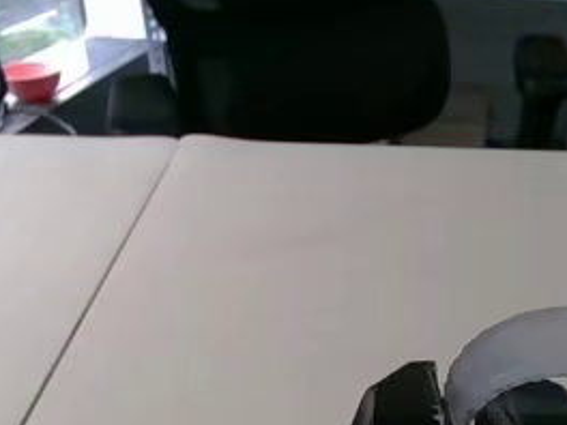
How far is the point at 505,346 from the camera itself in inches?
3.65

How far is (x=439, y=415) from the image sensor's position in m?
0.08

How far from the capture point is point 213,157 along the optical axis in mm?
643

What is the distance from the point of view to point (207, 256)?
505 mm

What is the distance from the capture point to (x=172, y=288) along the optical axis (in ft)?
1.56

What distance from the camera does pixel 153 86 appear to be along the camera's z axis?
106.0 centimetres

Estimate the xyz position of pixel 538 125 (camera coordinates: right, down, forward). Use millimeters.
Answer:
(353, -120, 1168)

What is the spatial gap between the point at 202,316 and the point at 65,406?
0.09 m

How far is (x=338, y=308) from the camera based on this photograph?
0.45 meters

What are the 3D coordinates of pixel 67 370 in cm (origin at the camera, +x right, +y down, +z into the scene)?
(-10.1, 7.5, 40.6)

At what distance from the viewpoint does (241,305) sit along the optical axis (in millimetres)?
456

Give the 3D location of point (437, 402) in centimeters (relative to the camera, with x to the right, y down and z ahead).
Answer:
(1.5, 1.9, 8.3)

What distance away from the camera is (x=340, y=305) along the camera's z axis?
1.485 feet
